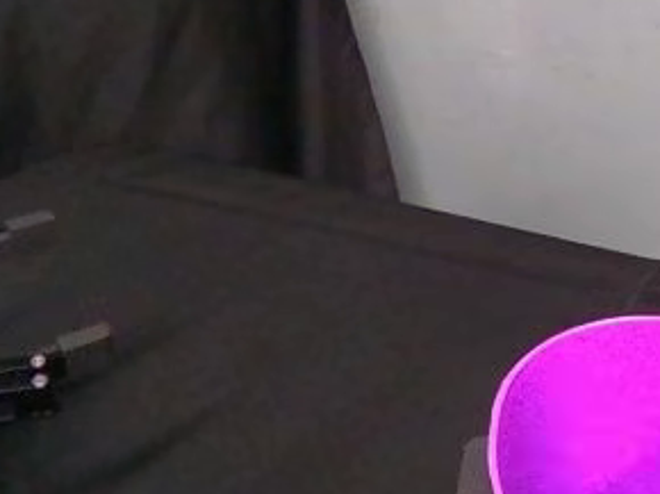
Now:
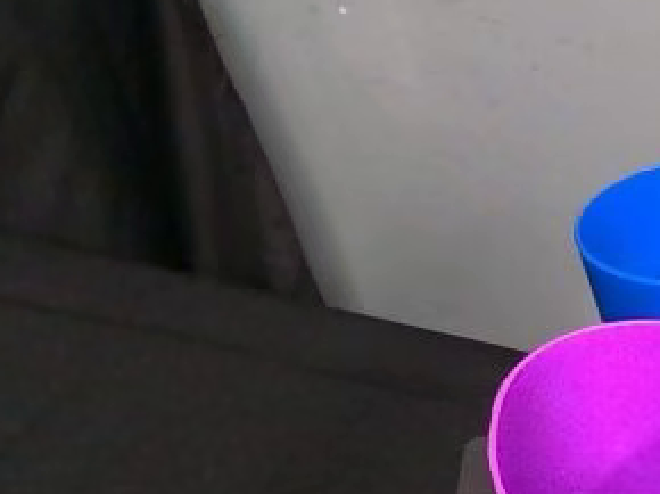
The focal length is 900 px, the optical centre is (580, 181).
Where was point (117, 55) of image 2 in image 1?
[263, 13]
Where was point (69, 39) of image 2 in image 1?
out of view
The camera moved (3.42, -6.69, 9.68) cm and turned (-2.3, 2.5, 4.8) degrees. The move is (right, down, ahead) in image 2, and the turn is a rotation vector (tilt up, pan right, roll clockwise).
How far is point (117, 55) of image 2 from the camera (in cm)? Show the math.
Same point in image 1: (263, 13)
Lens distortion: small
With the camera's turn undone = (263, 13) rotated by (2.3, -2.5, -4.8) degrees = (201, 2)
Disparity in x = 201 - 117 = 84 px
Pixels from centre = 201 - 580 = -379 px
Depth = (focal length * move right - pixels from centre * move ahead) / disparity = (900 * 3.42 - (-379) * 9.68) / 84 = (3078 - (-3668.72)) / 84 = 6746.72 / 84 = 80.3 cm
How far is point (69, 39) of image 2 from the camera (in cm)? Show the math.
Same point in image 1: out of view, so can't triangulate
Estimated depth: about 75.1 cm
